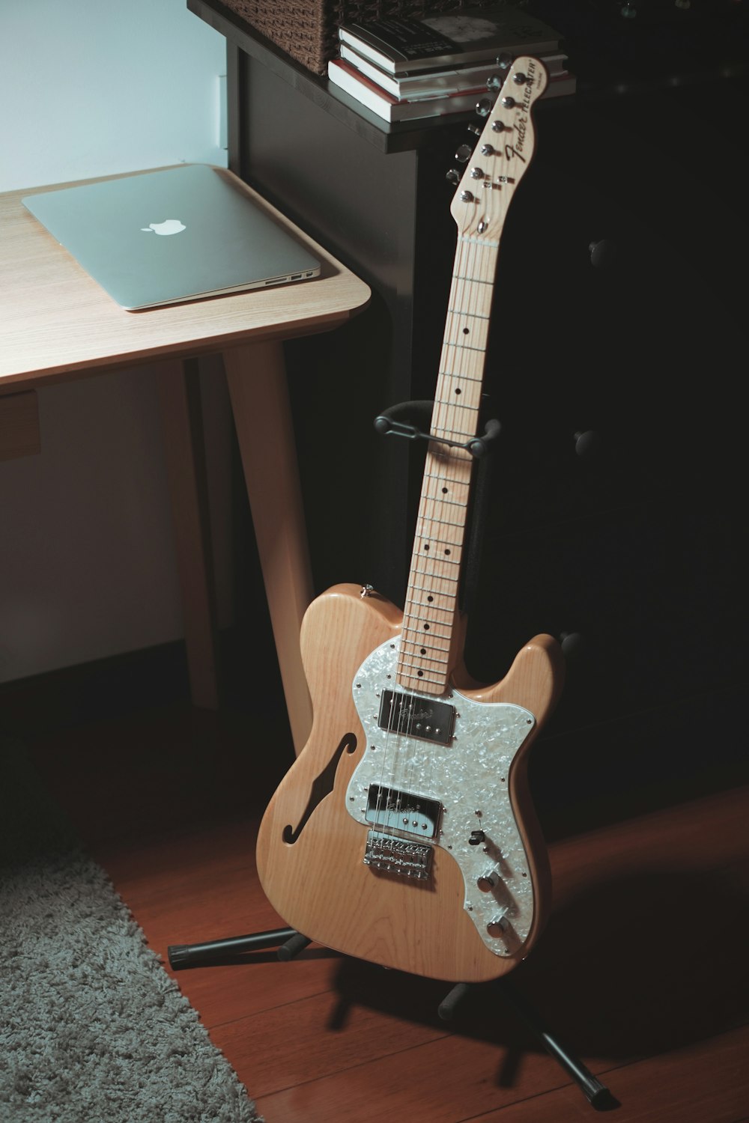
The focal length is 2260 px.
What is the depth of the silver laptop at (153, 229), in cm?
249.6
